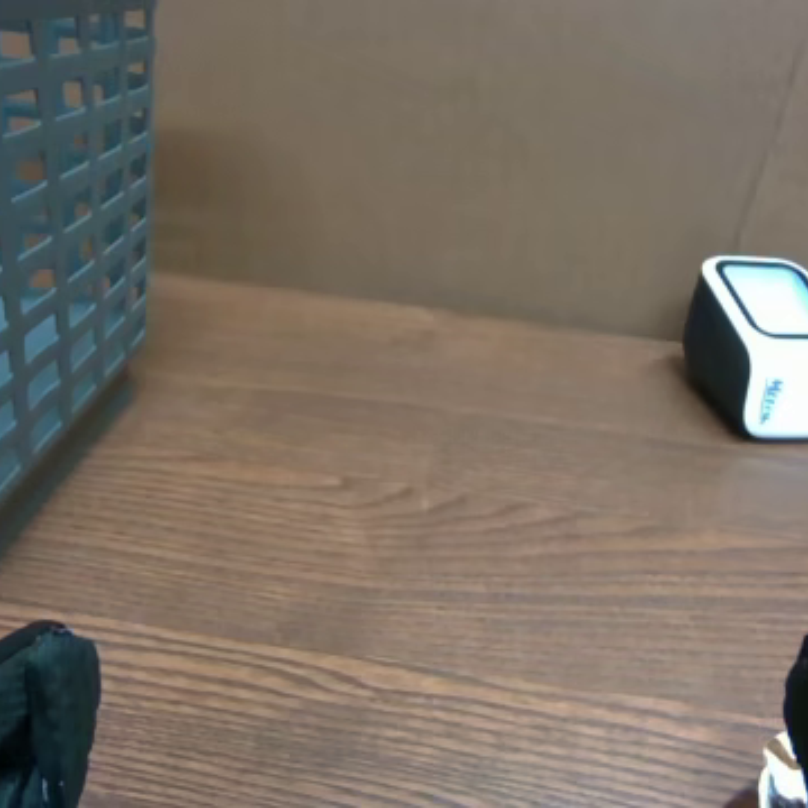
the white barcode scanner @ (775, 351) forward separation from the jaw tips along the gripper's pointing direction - 35.7 centimetres.
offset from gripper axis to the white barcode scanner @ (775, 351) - Right 21.4 centimetres, down 9.9 centimetres.
